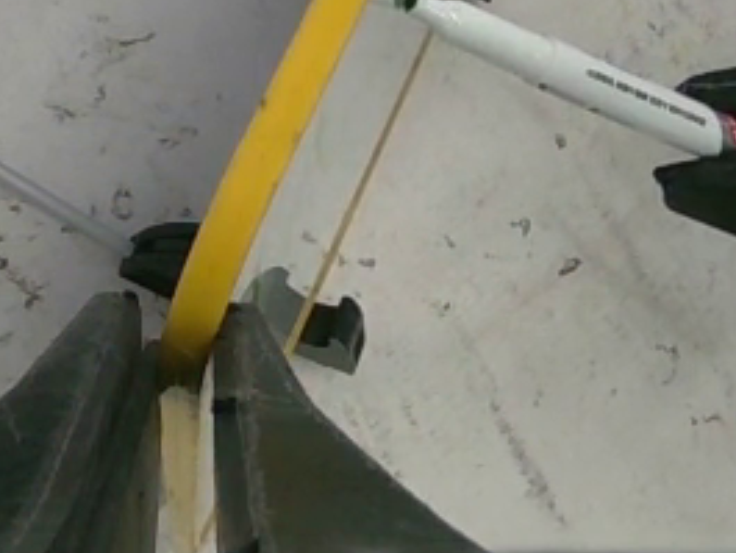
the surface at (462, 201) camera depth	0.409 m
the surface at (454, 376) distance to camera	0.398 m
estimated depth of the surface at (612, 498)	0.428 m
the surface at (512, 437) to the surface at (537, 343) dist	0.034 m
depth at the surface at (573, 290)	0.431 m
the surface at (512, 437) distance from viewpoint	0.408 m
